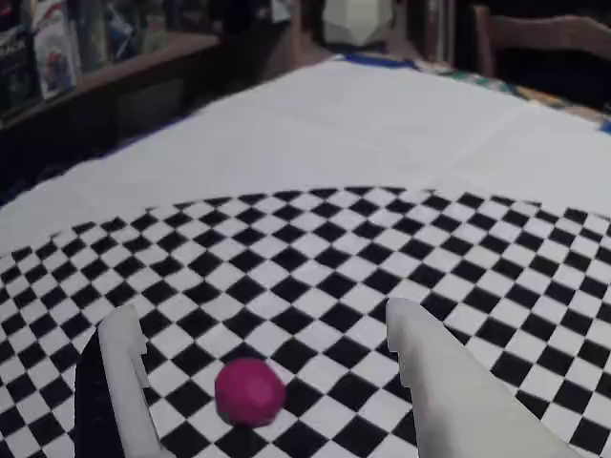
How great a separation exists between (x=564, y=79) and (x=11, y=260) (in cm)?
89.2

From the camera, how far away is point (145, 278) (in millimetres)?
333

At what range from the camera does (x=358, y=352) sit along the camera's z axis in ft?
0.916

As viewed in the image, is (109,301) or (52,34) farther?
(52,34)

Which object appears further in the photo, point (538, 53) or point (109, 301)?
point (538, 53)

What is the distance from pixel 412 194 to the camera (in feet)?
1.361

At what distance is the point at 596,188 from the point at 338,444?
330 mm

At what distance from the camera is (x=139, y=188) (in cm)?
43.6

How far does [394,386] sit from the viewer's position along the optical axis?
0.845 ft

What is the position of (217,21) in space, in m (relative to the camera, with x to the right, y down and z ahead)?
(-0.276, -0.446, 1.039)

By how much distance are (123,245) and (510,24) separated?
631 millimetres

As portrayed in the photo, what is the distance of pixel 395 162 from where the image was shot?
18.18 inches

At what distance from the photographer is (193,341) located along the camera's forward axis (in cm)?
28.5

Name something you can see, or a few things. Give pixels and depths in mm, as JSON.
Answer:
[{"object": "pink ball", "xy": [250, 391], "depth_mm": 222}]

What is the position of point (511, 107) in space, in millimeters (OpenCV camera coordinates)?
(198, -139, 577)

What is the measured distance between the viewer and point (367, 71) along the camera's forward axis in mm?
689

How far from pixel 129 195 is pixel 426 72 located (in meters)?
0.434

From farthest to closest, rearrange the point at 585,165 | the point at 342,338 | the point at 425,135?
the point at 425,135 → the point at 585,165 → the point at 342,338
